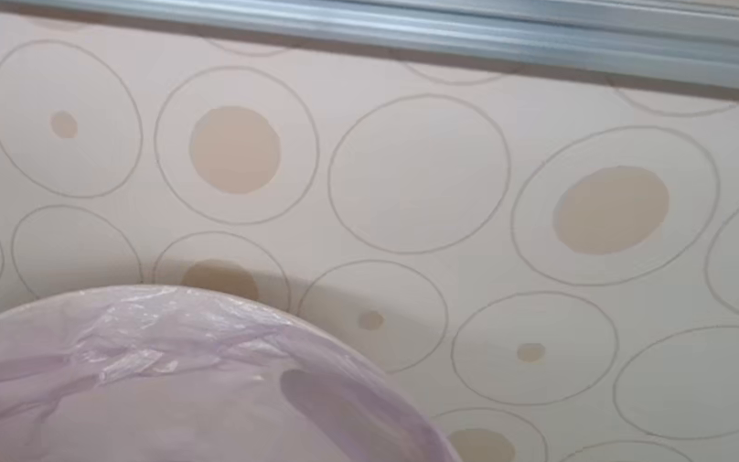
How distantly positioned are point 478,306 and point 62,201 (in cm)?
29.6

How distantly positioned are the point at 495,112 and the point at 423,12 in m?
0.083

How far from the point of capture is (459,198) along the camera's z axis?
0.407 metres

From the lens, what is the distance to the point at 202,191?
0.396 m

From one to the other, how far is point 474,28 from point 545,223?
142 mm

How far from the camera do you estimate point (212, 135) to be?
375 mm

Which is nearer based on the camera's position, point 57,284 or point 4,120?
point 4,120

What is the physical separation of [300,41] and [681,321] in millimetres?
298

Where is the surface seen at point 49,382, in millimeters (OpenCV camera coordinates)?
(-161, 73, 280)

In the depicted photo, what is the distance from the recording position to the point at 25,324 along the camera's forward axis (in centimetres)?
25.8

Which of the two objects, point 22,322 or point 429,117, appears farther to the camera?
point 429,117

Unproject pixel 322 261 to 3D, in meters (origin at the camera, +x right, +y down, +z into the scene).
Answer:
(-0.035, 0.020, 0.430)

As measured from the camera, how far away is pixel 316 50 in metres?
0.352

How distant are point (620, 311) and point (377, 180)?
0.181m

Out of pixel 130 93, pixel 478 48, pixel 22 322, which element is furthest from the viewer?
pixel 130 93

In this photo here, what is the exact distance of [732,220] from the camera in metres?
0.421

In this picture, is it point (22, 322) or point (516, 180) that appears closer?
point (22, 322)

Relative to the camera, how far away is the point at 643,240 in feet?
1.403

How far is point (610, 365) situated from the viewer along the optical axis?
48.3 cm

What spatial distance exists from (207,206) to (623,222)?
0.250 m

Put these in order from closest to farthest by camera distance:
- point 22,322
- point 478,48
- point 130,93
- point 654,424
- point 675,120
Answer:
point 22,322
point 478,48
point 130,93
point 675,120
point 654,424

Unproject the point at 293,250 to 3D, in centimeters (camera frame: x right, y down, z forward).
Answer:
(-5.5, 1.3, 42.5)

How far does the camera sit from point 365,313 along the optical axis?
0.455 meters
